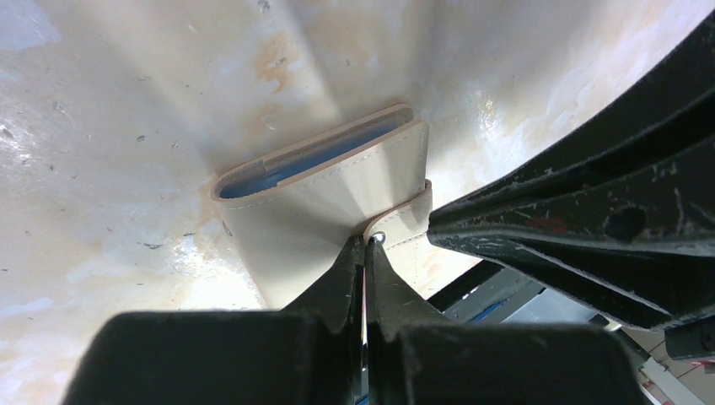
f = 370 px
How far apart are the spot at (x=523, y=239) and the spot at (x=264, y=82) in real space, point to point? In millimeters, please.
I get 94 mm.
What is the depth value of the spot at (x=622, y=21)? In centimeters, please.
Somewhere near 17.1 cm.
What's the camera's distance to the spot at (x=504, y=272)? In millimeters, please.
Maybe 306 mm.
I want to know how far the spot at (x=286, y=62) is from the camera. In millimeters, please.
Roughly 104 mm from the viewpoint.
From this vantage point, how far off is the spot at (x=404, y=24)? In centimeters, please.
Roughly 11.5 cm from the viewpoint.
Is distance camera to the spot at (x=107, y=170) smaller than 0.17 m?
Yep
